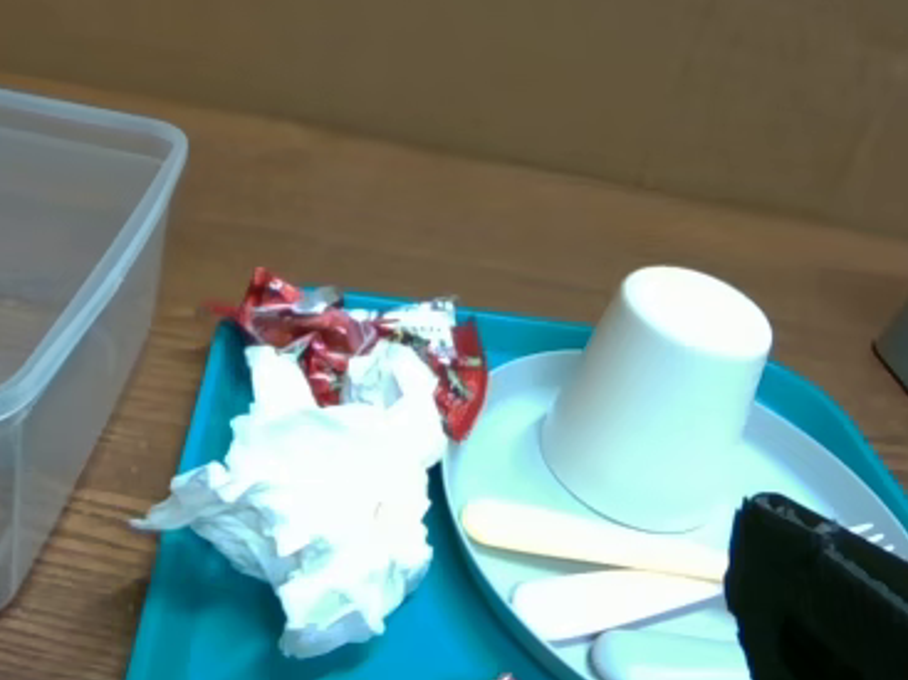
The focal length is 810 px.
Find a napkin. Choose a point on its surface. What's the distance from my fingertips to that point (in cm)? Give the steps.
Where the fingertips would meet: pixel (342, 524), depth ≈ 9.5 cm
Napkin: pixel (308, 505), depth ≈ 24.3 cm
Ahead = object depth - fingertip depth = 24.3 - 9.5 = 14.8 cm
Right of the fingertips ≈ -1.2 cm
Down from the fingertips ≈ 4.7 cm
Total distance = sqrt(ahead^2 + right^2 + down^2) = sqrt(14.8^2 + (-1.2)^2 + 4.7^2) = 15.6 cm
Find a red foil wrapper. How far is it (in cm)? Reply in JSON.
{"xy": [295, 320], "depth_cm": 34.4}
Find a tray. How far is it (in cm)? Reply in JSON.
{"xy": [209, 616], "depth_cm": 25.6}
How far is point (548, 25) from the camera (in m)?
0.572
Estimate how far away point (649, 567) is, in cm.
28.6
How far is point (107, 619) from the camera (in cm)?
25.4
